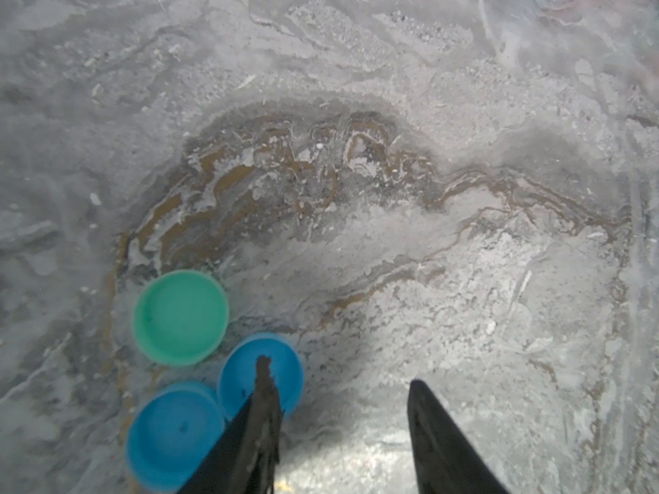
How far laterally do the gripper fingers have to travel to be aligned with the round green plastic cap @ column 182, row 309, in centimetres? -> 5.0cm to the left.
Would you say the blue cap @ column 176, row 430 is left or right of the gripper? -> Confirmed: left.
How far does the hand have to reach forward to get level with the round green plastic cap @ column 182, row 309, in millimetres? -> About 12mm.
